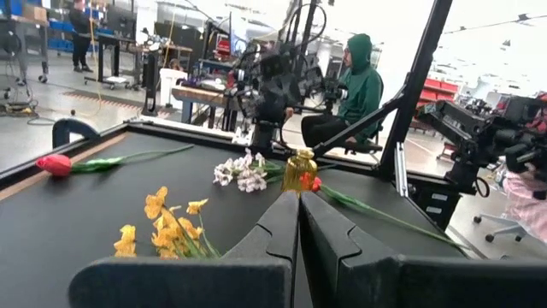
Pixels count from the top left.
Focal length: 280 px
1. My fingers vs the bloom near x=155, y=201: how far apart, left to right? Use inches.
left: 5.6 in
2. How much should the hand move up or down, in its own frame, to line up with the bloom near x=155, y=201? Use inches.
down: 3.7 in
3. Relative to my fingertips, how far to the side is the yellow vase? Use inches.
right: 1.4 in
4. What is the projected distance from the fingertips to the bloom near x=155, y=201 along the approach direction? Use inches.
6.8 in
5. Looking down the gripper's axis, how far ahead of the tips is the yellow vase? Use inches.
14.7 in
